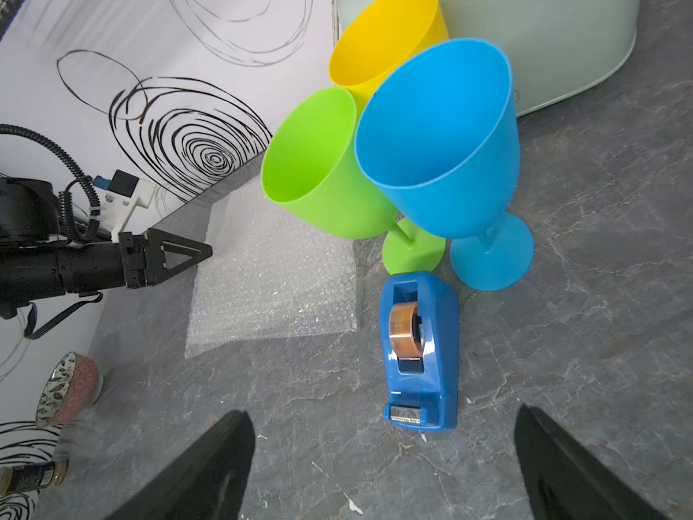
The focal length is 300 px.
1. offset fingertips→the blue goblet at (449,81), gripper frame, all three axes
Measure in inches. A rough figure will do. Reply in plain English.
In the end effector's own frame, reaching the blue goblet at (449,81) takes a move of 1 inch right, 4 inches up and 5 inches forward.
2. Relative to the gripper, is the bubble wrap sheet at (276,282) on the left?
yes
3. Lateral offset direction of the blue tape dispenser at (420,305) relative to the TCP: left or right? Reply in plain English.
From the hand's current position, the blue tape dispenser at (420,305) is to the right.
4. What is the forward (approach-axis) distance from the jaw tips to the blue tape dispenser at (420,305)? Measure in inches. A rough figure will do. Reply in plain English.
The along-axis distance from the fingertips to the blue tape dispenser at (420,305) works out to 5 inches.
